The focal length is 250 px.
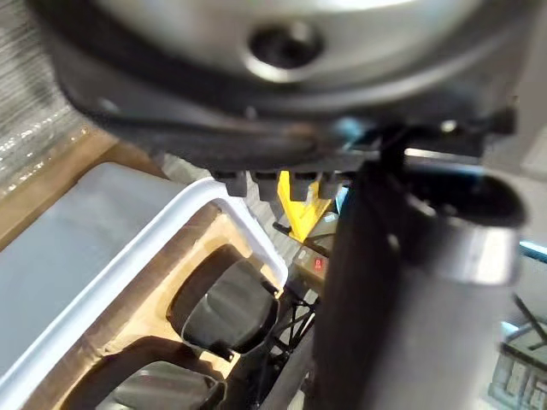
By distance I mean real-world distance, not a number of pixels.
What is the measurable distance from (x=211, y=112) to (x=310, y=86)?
18mm

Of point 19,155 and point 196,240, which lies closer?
point 196,240

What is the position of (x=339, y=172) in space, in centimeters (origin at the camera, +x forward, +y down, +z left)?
(9.1, -1.7, -2.0)

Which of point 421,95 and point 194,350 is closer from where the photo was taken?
point 421,95

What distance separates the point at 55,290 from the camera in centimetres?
33.4

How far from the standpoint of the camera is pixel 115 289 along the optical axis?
310 mm

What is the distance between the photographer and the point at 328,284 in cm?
6.6

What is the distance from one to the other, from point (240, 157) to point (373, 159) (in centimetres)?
3.1

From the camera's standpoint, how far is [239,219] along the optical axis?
0.444m

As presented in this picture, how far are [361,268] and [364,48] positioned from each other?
39 mm

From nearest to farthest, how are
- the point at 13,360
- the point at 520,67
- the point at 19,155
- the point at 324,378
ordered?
the point at 520,67, the point at 324,378, the point at 13,360, the point at 19,155

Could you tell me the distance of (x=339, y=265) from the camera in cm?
6.0

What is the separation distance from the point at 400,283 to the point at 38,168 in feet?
2.580

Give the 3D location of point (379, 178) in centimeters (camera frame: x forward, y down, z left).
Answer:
(5.0, -0.9, -1.8)

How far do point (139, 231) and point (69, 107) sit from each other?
51.1 cm

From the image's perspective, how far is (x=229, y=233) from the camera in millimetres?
422

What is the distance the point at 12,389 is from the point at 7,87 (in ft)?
1.931

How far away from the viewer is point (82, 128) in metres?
0.606

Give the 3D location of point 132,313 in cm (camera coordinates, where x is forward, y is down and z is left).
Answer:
(32.6, 11.5, 19.2)

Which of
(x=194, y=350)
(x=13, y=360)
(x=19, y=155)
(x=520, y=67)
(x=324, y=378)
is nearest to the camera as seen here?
(x=520, y=67)

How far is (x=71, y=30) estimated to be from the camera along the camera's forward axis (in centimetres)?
3.7

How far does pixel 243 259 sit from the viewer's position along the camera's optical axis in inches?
17.70

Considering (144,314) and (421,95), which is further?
(144,314)
